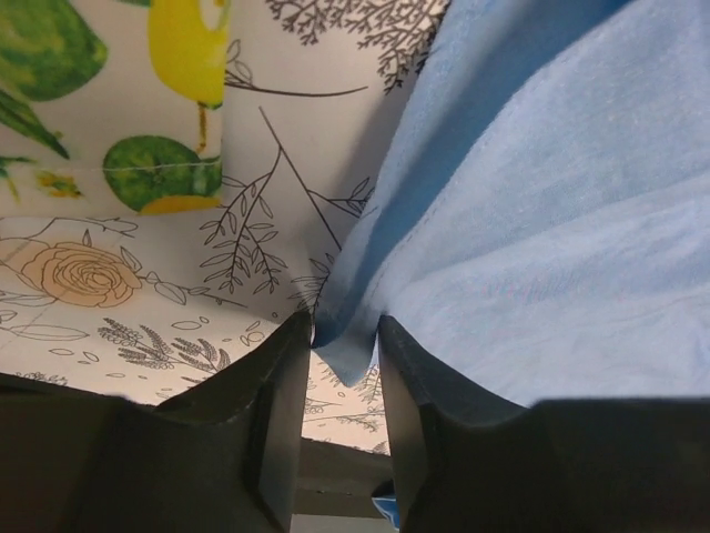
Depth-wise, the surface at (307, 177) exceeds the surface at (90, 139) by 0.03 m.
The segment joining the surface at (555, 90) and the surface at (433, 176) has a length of 0.03 m.
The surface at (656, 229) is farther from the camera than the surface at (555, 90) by 0.04 m.
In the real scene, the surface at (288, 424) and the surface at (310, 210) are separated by 0.05 m, point to point.
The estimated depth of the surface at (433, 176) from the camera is 0.11 m.
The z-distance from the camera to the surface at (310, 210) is 0.11 m.
